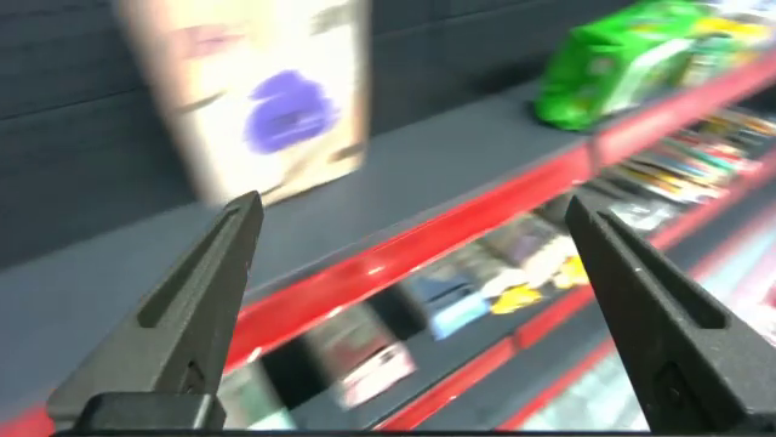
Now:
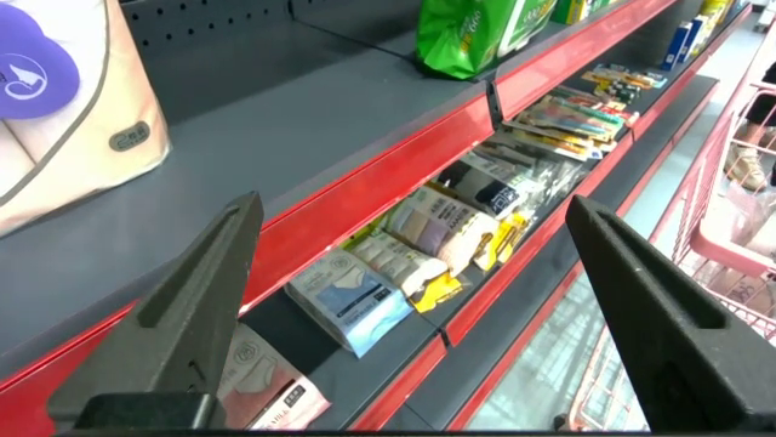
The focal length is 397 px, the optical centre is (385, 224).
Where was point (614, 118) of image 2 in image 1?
[719, 162]
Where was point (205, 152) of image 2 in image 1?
[382, 166]
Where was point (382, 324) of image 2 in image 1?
[463, 316]
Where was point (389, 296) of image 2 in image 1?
[473, 294]
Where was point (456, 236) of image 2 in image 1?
[538, 253]
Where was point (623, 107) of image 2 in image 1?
[733, 151]
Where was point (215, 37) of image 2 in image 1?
[376, 69]
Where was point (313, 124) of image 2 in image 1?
[457, 155]
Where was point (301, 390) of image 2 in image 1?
[392, 354]
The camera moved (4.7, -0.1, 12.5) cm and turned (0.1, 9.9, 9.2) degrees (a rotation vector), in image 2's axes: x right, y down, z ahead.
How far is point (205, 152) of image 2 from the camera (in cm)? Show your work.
Match in image 1: (382, 166)
Lens distortion: small
Without the rotation = (382, 166) rotated by (-0.1, -9.9, -9.2) degrees = (303, 172)
Parallax in x = 303 - 205 = 98 px
Pixels from centre = 303 - 385 = -82 px
Depth = (focal length * move right - pixels from centre * move ahead) / parallax = (397 * 4.7 - (-82) * 12.5) / 98 = (1865.9 - (-1025)) / 98 = 2890.9 / 98 = 29.5 cm
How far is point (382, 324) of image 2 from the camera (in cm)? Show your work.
Match in image 1: (463, 316)
Lens distortion: small
Without the rotation = (463, 316) rotated by (-0.1, -9.9, -9.2) degrees = (407, 307)
Parallax in x = 407 - 382 = 25 px
Pixels from centre = 407 - 385 = 22 px
Depth = (focal length * move right - pixels from centre * move ahead) / parallax = (397 * 4.7 - 22 * 12.5) / 25 = (1865.9 - 275) / 25 = 1590.9 / 25 = 63.6 cm
